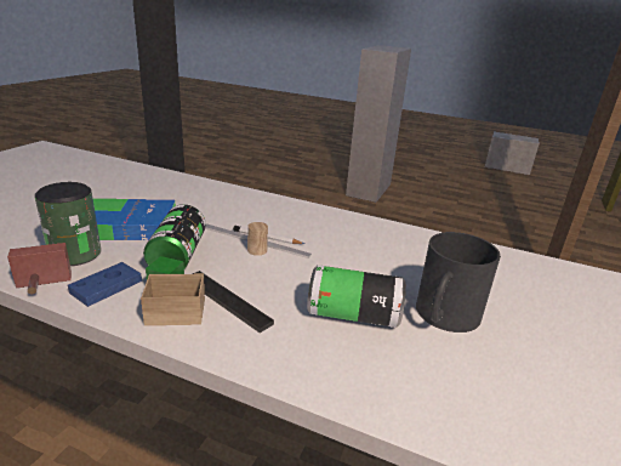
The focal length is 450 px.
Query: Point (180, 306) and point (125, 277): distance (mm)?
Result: 127
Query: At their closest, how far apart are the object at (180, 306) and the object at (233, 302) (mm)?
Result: 8
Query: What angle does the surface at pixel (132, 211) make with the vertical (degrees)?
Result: 90
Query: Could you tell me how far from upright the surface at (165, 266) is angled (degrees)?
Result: 89
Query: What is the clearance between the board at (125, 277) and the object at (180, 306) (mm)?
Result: 50
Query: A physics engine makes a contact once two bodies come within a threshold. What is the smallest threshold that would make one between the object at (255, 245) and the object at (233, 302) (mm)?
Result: 98
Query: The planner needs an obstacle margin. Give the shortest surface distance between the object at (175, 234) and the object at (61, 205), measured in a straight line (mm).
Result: 85
